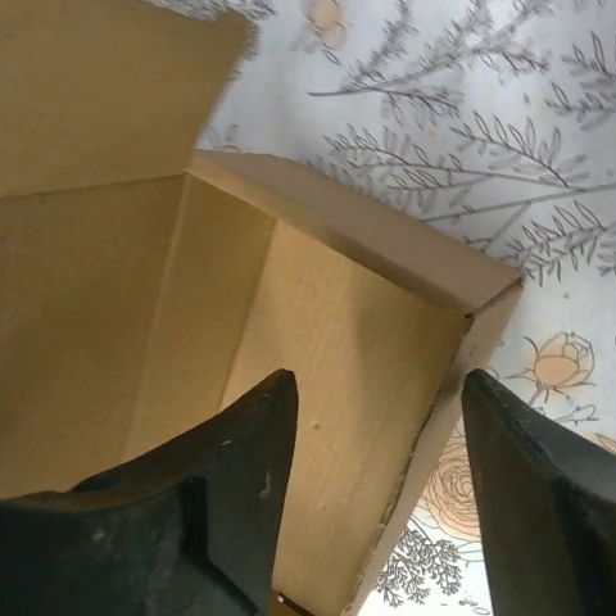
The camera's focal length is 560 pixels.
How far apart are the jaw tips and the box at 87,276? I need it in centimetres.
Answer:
Roughly 7.6 cm.
